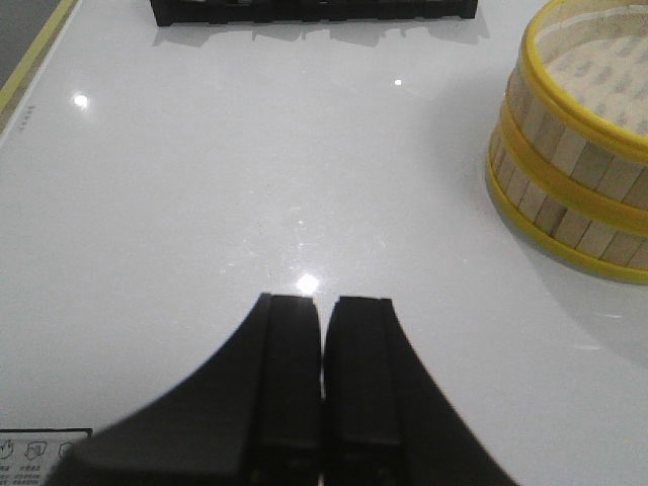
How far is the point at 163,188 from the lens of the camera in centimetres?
46.0

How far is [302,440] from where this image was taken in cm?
7.3

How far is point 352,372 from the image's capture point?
0.088 metres

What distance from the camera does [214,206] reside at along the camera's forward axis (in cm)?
44.5

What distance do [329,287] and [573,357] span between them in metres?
0.180

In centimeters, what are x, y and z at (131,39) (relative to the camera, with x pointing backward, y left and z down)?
(-62.0, 24.0, -22.4)

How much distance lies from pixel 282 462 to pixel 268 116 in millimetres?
474

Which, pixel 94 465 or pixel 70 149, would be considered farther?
pixel 70 149

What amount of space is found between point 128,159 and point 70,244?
0.342ft

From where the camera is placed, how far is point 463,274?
0.393 meters

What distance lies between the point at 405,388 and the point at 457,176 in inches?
15.64

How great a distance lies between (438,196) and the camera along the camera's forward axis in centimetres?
44.5

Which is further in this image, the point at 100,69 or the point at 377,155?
the point at 100,69

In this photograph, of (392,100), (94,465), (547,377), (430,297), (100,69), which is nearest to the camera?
(94,465)

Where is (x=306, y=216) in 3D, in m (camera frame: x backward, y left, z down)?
(-0.435, 0.016, -0.004)

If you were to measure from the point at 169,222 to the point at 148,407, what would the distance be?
1.242 feet

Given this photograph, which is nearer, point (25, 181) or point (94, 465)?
point (94, 465)

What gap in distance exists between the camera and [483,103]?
52.4cm

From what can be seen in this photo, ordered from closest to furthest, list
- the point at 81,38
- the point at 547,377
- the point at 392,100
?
the point at 547,377 → the point at 392,100 → the point at 81,38

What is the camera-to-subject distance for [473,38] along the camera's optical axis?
600 millimetres

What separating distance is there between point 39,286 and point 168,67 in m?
0.298

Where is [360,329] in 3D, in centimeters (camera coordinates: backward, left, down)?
(-10.1, -0.7, 2.2)

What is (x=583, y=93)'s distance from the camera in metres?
0.379
